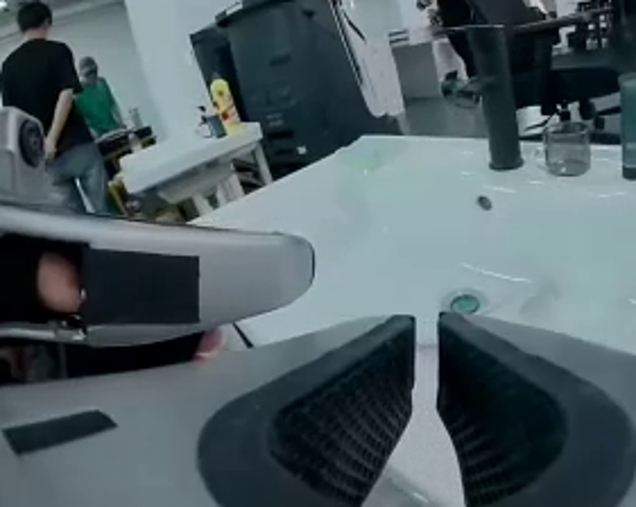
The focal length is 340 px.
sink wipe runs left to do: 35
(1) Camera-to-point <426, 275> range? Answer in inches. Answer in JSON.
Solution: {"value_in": 18.0}
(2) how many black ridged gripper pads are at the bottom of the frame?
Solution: There are two black ridged pads.
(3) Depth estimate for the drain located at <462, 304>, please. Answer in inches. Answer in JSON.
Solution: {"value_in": 15.7}
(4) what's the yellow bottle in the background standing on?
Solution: It's on a white, table-like surface with legs.
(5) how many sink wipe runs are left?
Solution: 35 runs
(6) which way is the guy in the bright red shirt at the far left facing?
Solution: The guy at the far left is in a black shirt, not red, and he's facing away from the camera.
